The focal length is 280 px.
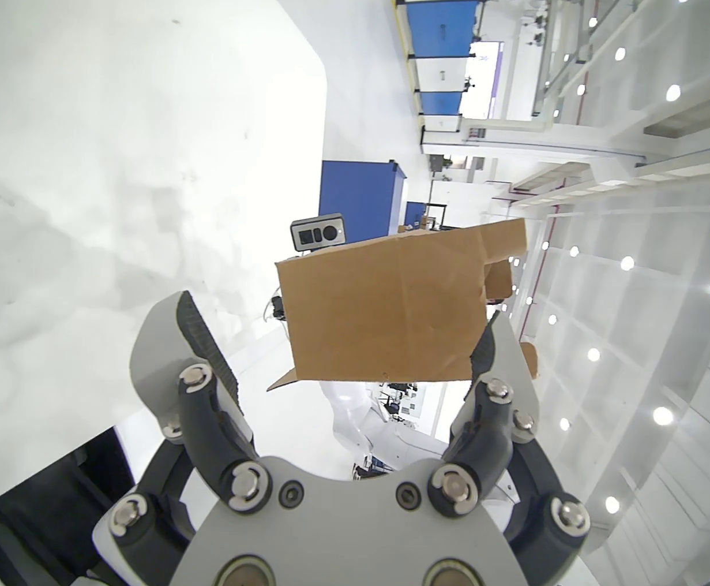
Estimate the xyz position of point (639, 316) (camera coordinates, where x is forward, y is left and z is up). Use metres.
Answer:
(4.317, -4.679, -0.376)

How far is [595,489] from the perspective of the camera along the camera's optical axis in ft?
14.78

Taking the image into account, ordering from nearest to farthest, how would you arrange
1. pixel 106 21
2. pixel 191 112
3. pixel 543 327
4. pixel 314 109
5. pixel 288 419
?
pixel 106 21, pixel 191 112, pixel 314 109, pixel 288 419, pixel 543 327

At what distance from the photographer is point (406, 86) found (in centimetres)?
469.5

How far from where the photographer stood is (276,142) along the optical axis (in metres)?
0.51

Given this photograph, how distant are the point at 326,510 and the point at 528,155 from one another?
7.17 metres

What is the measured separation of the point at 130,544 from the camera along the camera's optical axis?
0.178 ft

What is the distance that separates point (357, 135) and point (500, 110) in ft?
15.16

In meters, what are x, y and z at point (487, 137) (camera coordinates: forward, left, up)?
(5.731, -2.729, 3.208)

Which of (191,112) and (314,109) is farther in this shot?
(314,109)

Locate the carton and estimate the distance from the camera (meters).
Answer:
(386,308), 0.151 meters

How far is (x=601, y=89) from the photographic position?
4825mm

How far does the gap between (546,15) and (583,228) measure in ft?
13.73

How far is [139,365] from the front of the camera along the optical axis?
8.1cm

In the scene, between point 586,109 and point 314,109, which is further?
point 586,109

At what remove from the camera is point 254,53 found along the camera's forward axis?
1.353 ft

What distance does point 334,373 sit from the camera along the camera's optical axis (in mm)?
165

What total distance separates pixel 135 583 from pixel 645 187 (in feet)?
23.53
